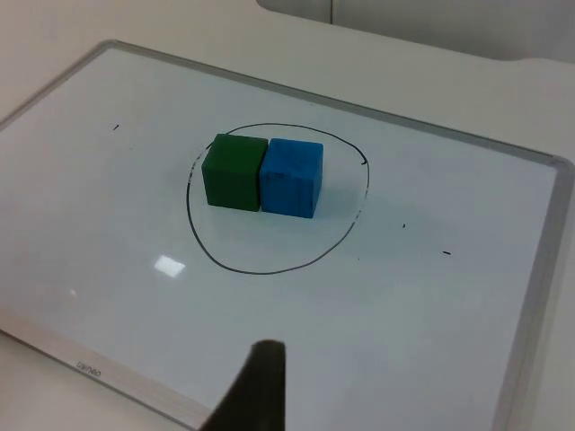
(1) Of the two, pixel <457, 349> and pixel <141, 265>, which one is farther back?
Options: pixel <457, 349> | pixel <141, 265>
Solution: pixel <141, 265>
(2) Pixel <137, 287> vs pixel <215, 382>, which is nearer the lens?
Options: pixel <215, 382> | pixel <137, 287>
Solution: pixel <215, 382>
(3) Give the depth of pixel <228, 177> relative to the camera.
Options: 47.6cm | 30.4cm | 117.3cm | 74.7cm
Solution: 47.6cm
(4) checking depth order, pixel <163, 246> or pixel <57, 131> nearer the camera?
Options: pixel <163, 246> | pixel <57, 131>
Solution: pixel <163, 246>
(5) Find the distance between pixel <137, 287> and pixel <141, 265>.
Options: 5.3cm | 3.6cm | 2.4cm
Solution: 2.4cm
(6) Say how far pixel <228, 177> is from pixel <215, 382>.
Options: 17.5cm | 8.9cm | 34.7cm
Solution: 17.5cm
